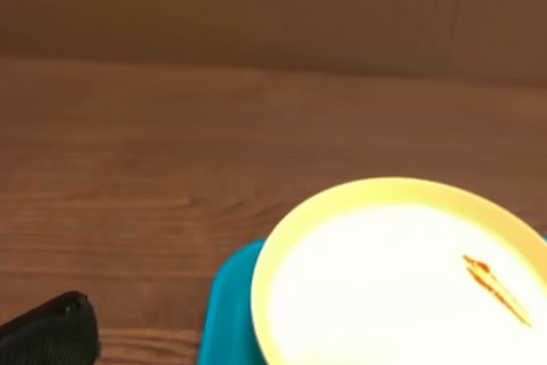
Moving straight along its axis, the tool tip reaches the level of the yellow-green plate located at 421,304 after 163 millimeters.
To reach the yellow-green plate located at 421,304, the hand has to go right.
